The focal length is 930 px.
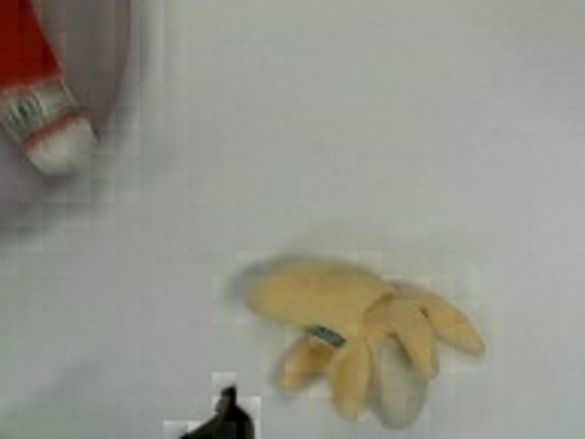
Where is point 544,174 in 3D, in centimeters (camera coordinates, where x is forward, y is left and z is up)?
(51.6, -13.8, 2.5)

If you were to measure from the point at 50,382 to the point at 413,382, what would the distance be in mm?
197

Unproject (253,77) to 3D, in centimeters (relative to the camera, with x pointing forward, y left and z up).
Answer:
(51.7, 2.2, 7.8)

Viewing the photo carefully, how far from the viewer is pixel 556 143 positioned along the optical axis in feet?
1.697

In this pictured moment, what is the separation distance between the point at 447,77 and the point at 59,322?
0.829 ft

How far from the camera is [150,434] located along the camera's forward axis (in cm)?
50.2

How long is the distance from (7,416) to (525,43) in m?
0.350

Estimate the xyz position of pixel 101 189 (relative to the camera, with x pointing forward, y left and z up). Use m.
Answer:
(0.511, 0.104, 0.016)

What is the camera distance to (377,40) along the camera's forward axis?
52.1 cm

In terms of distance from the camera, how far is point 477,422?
504 mm

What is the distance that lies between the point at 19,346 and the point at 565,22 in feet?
1.143

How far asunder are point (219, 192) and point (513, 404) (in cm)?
19.8

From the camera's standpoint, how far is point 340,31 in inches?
20.50

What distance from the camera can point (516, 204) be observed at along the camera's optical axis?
515 mm

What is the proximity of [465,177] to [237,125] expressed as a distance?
129 mm

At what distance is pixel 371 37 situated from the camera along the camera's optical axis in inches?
20.52

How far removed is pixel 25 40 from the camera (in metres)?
0.441

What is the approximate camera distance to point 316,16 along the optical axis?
0.520m
